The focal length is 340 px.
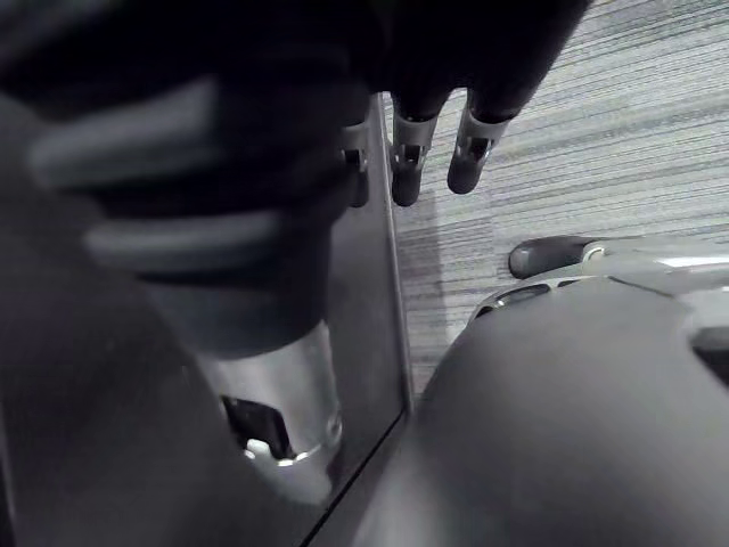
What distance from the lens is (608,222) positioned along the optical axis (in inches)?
19.71

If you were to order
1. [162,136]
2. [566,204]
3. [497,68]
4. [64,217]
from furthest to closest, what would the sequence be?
[566,204], [64,217], [497,68], [162,136]

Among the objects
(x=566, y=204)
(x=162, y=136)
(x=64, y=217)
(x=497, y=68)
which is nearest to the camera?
(x=162, y=136)

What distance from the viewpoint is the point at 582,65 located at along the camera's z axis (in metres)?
0.512

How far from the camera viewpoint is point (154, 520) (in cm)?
12.1

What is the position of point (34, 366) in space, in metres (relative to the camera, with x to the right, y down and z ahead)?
(-0.090, 0.023, 0.097)

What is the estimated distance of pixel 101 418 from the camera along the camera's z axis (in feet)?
0.363

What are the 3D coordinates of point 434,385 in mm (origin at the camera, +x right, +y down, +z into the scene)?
(21, 26, 89)

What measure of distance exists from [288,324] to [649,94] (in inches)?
25.87

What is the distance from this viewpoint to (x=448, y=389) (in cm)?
8.3

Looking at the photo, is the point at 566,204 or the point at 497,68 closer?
the point at 497,68

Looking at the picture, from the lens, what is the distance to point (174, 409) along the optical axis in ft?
0.443

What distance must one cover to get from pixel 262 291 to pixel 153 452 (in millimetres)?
108

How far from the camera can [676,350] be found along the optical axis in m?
0.066

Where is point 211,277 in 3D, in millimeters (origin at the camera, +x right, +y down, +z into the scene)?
(-21, -1, 51)

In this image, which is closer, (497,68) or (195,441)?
(497,68)

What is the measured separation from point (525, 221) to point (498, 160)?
109 mm

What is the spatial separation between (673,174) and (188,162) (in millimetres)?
640

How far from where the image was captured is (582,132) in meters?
0.512

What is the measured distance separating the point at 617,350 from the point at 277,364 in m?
0.068

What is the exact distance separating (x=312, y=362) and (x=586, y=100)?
630 mm

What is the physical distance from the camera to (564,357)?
0.073 m
